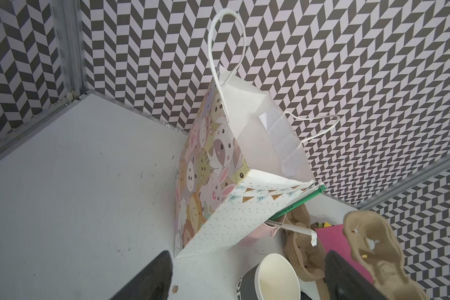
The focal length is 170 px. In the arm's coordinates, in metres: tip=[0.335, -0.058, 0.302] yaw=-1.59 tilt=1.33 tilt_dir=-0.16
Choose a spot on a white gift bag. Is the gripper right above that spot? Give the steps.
White gift bag: pixel (244, 168)
Spot straight below the gripper: below the image
Offset right in the image ≈ 0.011 m
Offset up in the image ≈ 0.086 m
Image right, in the arm's axes = (cos(yaw), sin(yaw)) = (cos(-1.59), sin(-1.59)) = (-0.019, -1.000)
Image up, in the arm's axes = (-sin(yaw), cos(yaw)) = (1.000, -0.019)
Move = offset right × image right + offset up × image up = 0.011 × (-0.019, -1.000) + 0.086 × (1.000, -0.019) = (0.086, -0.013) m
Goal = tip + move = (0.335, -0.058) + (0.086, -0.013) = (0.421, -0.071) m
Length of the move = √(0.086² + (-0.013)²) = 0.087 m
Lined up (within 0.02 m)? 0.087 ≥ 0.02, so no
